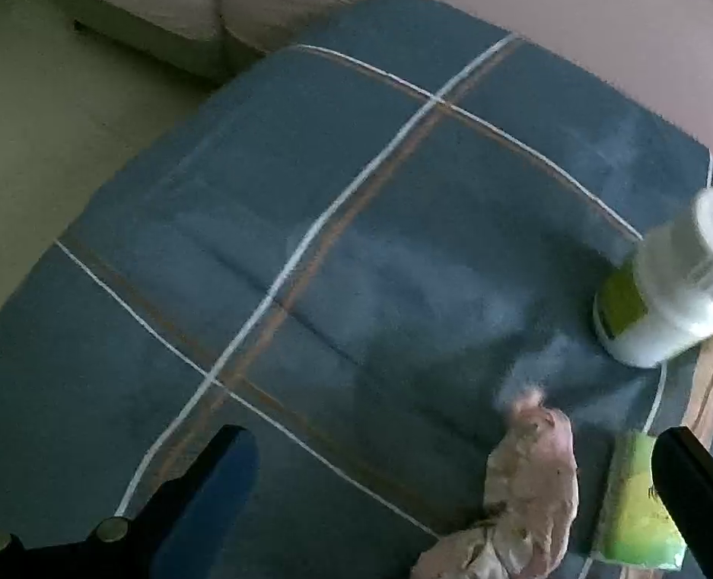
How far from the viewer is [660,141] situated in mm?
289

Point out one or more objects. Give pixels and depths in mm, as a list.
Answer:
- crumpled pink cloth (520,504): 149 mm
- blue plaid blanket (318,261): 228 mm
- white pill bottle (691,284): 151 mm

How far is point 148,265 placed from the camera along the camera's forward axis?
22.5cm

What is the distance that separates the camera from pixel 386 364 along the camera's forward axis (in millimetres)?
211

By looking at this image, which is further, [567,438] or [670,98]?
[670,98]

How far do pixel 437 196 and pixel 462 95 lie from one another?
3.62 inches

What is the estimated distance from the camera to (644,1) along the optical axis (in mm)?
415

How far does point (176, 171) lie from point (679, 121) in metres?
0.399

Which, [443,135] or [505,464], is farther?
[443,135]

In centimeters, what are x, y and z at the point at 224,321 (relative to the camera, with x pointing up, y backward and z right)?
(-1.5, -21.6, -6.3)

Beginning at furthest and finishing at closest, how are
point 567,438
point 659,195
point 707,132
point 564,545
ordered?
point 707,132 → point 659,195 → point 567,438 → point 564,545

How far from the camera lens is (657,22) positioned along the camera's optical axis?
0.393 m

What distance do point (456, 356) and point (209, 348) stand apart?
11.5cm

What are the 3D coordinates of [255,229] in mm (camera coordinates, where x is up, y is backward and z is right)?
(30, -234, -52)

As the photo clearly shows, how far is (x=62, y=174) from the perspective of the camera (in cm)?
82.9

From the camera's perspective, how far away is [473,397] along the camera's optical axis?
0.205 metres

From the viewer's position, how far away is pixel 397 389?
206 mm

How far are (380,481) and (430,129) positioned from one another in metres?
0.198
